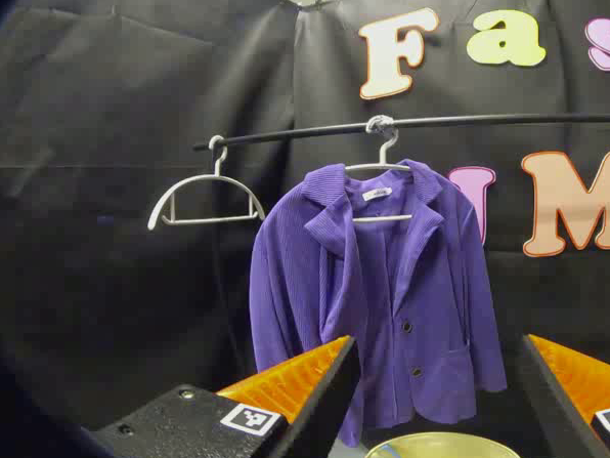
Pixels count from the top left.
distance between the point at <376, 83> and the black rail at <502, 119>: 54.7 cm.
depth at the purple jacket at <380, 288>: 54.9 cm.
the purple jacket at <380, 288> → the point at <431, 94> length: 59.9 cm.
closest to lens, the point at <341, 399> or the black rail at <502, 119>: The point at <341, 399>.
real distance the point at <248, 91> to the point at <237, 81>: 4.9 cm.
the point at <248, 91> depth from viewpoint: 87.7 cm.
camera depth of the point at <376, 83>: 85.4 cm.
